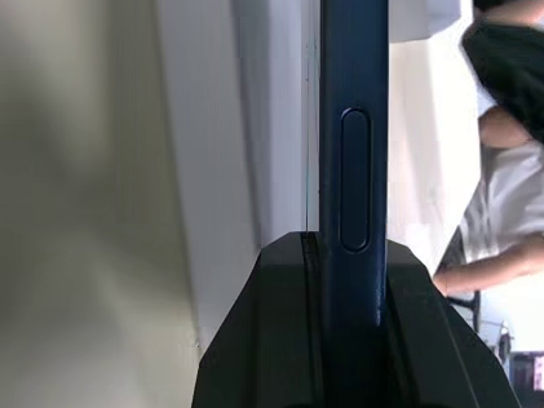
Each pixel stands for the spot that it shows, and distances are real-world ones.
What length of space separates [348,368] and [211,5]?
84 millimetres

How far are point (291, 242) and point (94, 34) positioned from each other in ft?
0.18

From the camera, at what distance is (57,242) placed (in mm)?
93

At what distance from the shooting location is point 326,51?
0.219 feet

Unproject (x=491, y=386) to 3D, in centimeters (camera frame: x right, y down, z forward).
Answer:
(2.8, 2.3, 6.3)

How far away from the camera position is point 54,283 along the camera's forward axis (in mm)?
93

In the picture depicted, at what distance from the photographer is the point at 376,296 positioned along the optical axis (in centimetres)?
6.6

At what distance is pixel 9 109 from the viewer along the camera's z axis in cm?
8.4

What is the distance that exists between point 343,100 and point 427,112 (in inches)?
11.38

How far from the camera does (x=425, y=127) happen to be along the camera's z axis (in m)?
0.34

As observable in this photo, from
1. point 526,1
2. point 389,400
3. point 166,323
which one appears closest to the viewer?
point 389,400

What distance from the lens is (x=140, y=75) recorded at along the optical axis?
0.11 meters

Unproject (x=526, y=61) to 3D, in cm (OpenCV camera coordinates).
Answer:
(8.0, -4.5, 15.6)

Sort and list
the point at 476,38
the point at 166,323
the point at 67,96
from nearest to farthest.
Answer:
the point at 67,96 < the point at 166,323 < the point at 476,38

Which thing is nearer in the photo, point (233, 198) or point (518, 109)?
point (233, 198)

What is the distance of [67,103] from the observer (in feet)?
0.31

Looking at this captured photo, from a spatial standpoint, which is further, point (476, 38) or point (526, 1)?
point (526, 1)

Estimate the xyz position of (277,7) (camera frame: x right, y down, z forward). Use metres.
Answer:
(0.001, -0.056, 0.144)

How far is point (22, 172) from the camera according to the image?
0.283ft

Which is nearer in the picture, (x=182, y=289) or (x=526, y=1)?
(x=182, y=289)

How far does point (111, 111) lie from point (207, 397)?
0.07 metres

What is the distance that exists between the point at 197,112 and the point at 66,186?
3.6cm
